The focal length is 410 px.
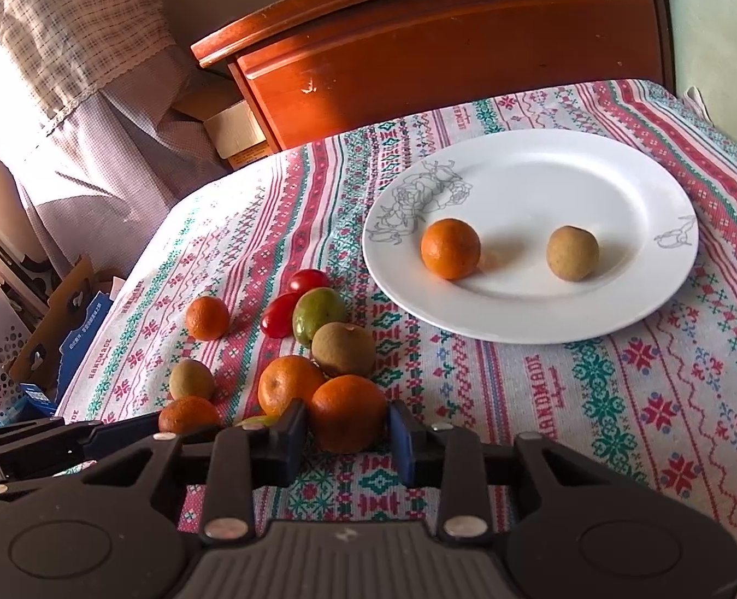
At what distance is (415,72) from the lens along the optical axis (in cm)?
34.4

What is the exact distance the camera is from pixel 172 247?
0.37m

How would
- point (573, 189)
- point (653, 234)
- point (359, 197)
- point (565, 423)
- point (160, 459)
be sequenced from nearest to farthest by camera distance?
point (160, 459)
point (565, 423)
point (653, 234)
point (573, 189)
point (359, 197)

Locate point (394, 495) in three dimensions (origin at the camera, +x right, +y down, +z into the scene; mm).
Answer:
(11, 75, 144)

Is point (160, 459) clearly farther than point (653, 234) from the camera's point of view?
No

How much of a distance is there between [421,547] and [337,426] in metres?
0.10

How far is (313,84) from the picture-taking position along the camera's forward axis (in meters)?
0.36

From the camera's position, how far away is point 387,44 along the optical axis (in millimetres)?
326

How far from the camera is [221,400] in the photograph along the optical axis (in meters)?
0.21

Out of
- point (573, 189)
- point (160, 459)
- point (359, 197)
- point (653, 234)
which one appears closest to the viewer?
point (160, 459)

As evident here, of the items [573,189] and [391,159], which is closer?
[573,189]

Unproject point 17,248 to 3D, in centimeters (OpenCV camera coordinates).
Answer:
(-67.7, -10.7, 56.7)

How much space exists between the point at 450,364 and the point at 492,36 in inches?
12.18

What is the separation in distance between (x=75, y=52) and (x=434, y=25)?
47.7cm

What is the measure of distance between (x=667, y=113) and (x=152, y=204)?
2.124 feet

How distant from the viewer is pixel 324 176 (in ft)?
1.17

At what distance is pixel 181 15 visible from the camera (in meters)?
0.62

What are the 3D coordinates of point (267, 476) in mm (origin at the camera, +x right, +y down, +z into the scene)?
(-25, 44, 92)

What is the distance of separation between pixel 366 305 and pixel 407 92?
247mm

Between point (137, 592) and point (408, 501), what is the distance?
0.12 meters

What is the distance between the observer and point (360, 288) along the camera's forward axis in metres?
0.24

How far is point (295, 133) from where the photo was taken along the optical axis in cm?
40.5

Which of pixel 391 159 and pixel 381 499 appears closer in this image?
pixel 381 499
